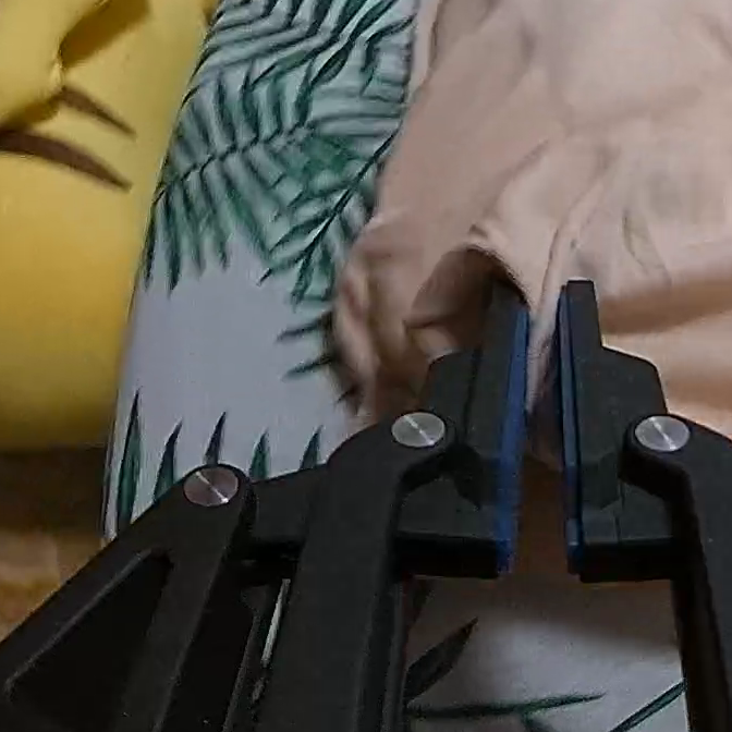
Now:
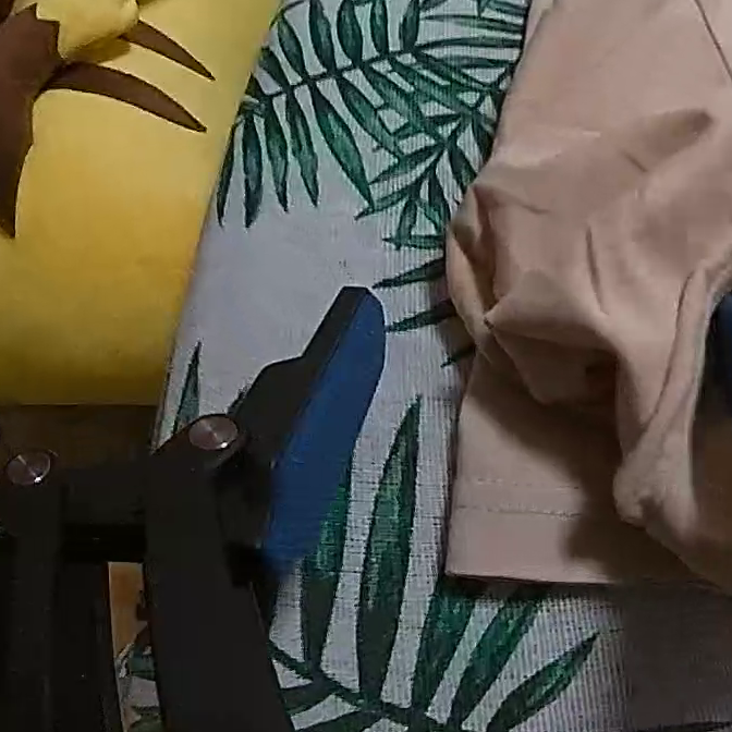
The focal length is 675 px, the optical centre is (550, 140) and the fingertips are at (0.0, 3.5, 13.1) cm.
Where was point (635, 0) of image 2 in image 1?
[501, 71]
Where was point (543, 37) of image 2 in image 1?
[417, 110]
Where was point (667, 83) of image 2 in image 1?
[527, 147]
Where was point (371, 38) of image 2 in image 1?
[270, 115]
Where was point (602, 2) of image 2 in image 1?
[471, 74]
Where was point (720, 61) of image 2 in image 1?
[577, 123]
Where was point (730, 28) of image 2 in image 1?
[589, 91]
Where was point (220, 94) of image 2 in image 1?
[142, 154]
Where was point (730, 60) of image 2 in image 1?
[587, 122]
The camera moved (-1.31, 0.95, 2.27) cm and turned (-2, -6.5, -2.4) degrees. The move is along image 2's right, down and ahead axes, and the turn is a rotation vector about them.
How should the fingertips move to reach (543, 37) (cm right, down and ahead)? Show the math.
In image 1: (417, 110)
Lens distortion: small
With the camera's turn undone = (417, 110) rotated by (2, 6.5, 2.4) degrees = (497, 83)
Shift in x = 497 - 543 = -46 px
Pixels from centre = 497 - 550 = -53 px
Depth = (focal length * move right - pixels from centre * move ahead) / shift = (675 * (-1.31) - (-53) * 2.27) / (-46) = (-884.25 - (-120.31)) / (-46) = -763.94 / (-46) = 16.6 cm
Right of the camera = (x - centre x) * depth / focal length = (543 - 550) * 16.6 / 675 = -0.2 cm
Down from the camera = (y - centre y) * depth / focal length = (37 - 140) * 16.6 / 675 = -2.5 cm
From the fingertips = (right, down, depth) - fingertips = (-0.2, -2.5, 16.6) - (0.0, 3.5, 13.1) = (-0.2, -6.0, 3.5) cm
Between the fingers? no
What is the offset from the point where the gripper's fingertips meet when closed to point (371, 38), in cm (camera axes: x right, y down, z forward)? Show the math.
In image 1: (270, 115)
Lens distortion: large, but it mostly cancels out here
With the camera's turn undone = (270, 115) rotated by (2, 6.5, 2.4) degrees = (357, 83)
Shift in y = 83 - 38 = 45 px
Pixels from centre = 83 - 140 = -57 px
Depth = (focal length * move down - pixels from centre * move ahead) / shift = (675 * 0.95 - (-57) * 2.27) / 45 = (641.25 - (-129.39)) / 45 = 770.64 / 45 = 17.1 cm
Right of the camera: about -4.7 cm
Down from the camera: about -2.7 cm
From the fingertips = (right, down, depth) - fingertips = (-4.7, -2.7, 17.1) - (0.0, 3.5, 13.1) = (-4.7, -6.2, 4.0) cm
Between the fingers? no
